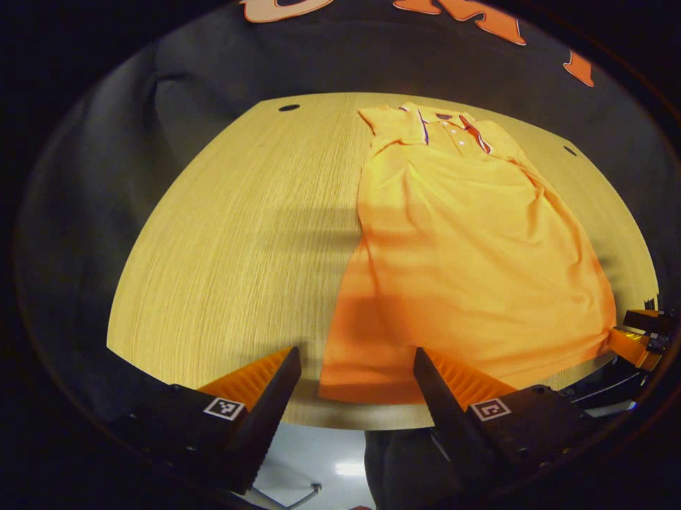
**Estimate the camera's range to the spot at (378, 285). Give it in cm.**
18.1 cm

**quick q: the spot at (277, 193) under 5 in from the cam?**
no

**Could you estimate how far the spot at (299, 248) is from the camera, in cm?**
21.2 cm

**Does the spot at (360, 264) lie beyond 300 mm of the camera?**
no

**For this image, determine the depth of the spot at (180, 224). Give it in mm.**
253 mm

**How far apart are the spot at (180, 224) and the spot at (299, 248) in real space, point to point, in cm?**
19.0 cm

